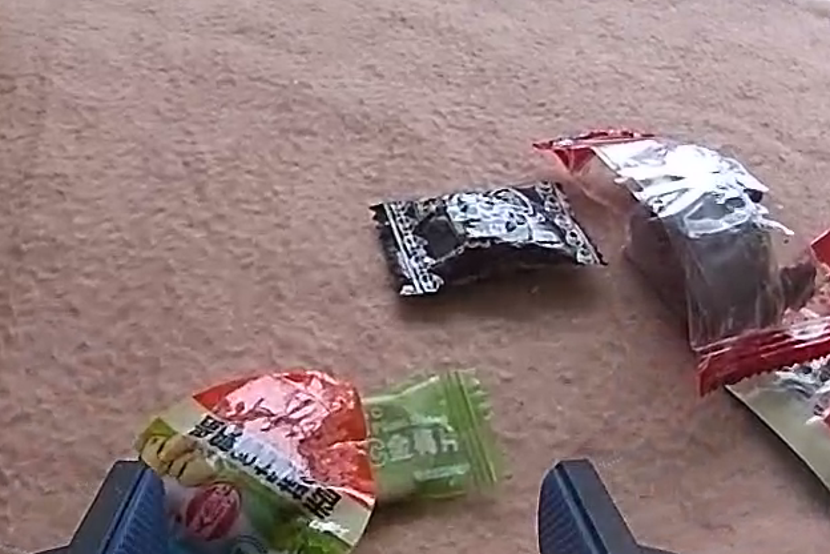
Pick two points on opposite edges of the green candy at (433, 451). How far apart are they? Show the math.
Real size ≈ 2.4 cm
Opposite edges: (419, 377), (442, 499)
Apparent size = √((442 − 419)² + (499 − 377)²) = 124 px
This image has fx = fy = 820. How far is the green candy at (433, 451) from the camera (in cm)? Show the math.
Depth = focal length × real size ÷ apparent size = 820 × 2.4 ÷ 124 = 15.9 cm
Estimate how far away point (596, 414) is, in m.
0.164
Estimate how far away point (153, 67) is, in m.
0.221
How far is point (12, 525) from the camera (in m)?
0.129
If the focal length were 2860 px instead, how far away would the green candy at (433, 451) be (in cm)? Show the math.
Depth = focal length × real size ÷ apparent size = 2860 × 2.4 ÷ 124 = 55.4 cm
